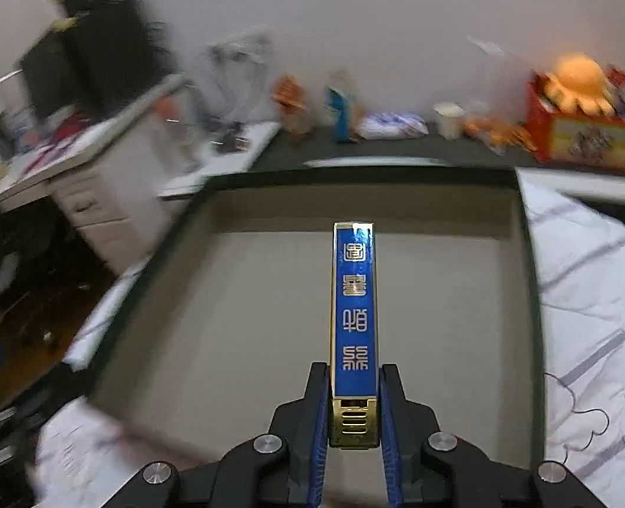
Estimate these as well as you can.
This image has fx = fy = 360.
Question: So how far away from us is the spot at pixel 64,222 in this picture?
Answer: 1501 mm.

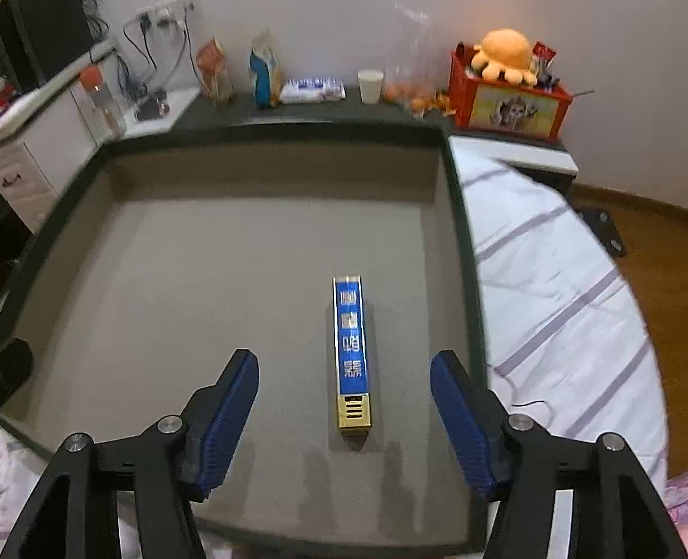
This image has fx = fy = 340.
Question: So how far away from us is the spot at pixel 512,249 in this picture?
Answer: 216 mm.

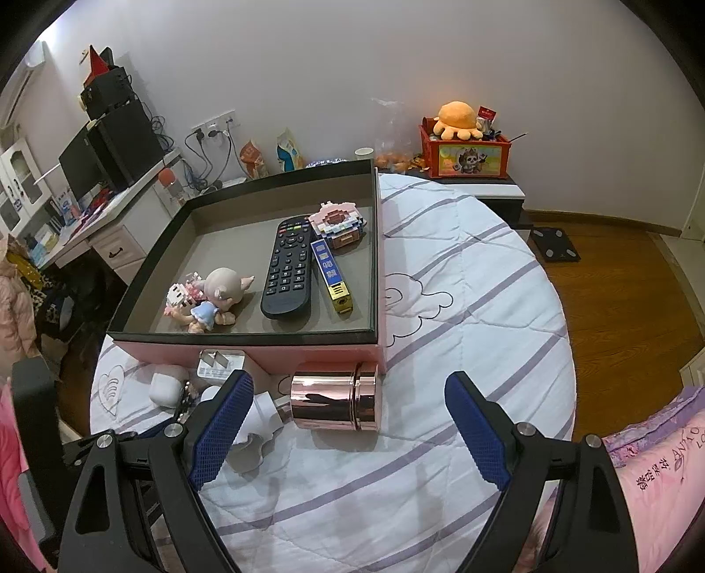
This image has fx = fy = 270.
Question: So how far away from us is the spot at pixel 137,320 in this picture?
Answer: 248 mm.

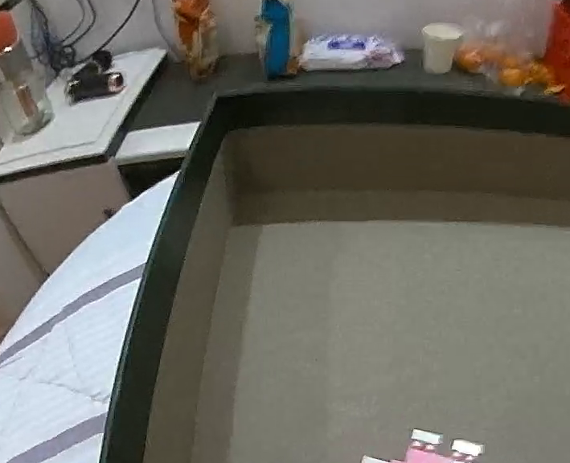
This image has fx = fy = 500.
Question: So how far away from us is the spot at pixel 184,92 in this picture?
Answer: 969 mm.

